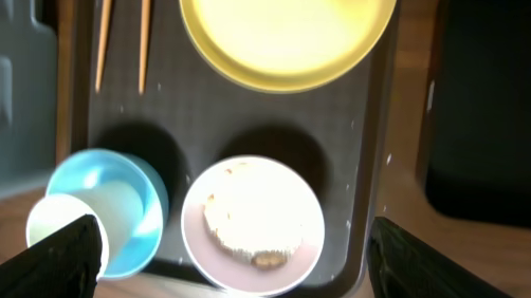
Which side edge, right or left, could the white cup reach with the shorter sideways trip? Left
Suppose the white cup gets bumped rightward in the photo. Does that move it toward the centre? Yes
